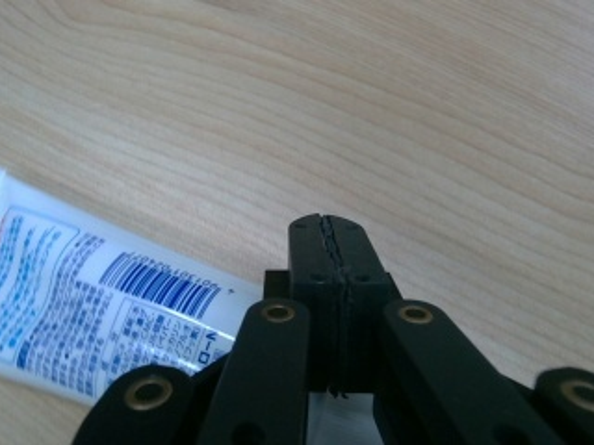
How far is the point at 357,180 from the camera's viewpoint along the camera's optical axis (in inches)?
5.92

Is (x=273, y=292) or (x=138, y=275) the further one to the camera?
(x=138, y=275)

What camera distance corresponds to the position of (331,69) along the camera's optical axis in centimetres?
16.7

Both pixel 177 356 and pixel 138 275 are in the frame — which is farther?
pixel 138 275

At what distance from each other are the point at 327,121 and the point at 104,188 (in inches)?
3.45

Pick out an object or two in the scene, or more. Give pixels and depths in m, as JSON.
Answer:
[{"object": "tube", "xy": [71, 297], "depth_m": 0.124}]

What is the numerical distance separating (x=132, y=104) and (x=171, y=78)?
0.062 ft

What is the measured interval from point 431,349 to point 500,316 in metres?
0.088

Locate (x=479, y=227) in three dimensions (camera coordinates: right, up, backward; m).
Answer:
(0.066, -0.002, -0.146)

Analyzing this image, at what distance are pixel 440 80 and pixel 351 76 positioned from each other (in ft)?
0.121

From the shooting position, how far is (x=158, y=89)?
0.161 m

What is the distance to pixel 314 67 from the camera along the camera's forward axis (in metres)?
0.167

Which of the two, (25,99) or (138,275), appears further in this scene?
(25,99)

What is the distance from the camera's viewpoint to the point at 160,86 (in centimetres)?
16.2

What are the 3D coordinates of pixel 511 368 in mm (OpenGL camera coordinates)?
(69, -47, -130)

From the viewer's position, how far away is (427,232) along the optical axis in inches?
5.69

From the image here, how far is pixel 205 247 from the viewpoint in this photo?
0.459ft

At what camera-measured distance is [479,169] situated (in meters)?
0.154
